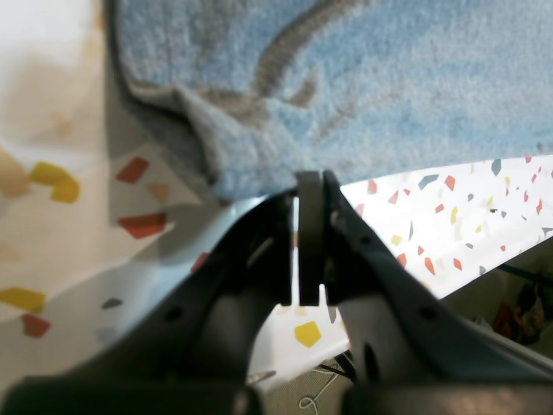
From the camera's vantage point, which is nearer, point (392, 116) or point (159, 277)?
point (159, 277)

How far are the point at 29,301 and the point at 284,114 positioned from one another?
10.2 cm

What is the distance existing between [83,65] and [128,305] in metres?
0.08

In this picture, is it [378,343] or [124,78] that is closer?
[378,343]

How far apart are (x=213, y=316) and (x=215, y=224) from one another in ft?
0.20

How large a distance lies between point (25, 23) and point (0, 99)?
21mm

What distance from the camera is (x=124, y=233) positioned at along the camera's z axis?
10.8 centimetres

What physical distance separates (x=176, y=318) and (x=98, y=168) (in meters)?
0.06

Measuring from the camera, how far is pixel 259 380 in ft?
0.44

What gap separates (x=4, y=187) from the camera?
9.2 centimetres

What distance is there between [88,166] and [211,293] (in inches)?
2.40

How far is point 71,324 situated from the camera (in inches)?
4.14

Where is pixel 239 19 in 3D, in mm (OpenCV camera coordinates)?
(-13, -68, 115)

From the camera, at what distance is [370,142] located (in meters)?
0.15

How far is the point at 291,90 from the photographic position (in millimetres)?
124

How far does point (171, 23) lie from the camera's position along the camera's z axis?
105 millimetres

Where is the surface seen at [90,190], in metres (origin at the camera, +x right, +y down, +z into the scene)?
(-0.057, -0.005, 0.102)

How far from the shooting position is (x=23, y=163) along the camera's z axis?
0.305ft

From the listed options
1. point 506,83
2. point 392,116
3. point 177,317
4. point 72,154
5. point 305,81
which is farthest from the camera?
point 506,83

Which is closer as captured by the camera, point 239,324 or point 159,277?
point 239,324

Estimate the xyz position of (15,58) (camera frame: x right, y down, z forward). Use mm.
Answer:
(-68, -39, 88)

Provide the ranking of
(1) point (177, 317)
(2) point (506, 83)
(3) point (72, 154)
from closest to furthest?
(1) point (177, 317) → (3) point (72, 154) → (2) point (506, 83)

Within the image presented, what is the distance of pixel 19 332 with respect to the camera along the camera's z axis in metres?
0.10
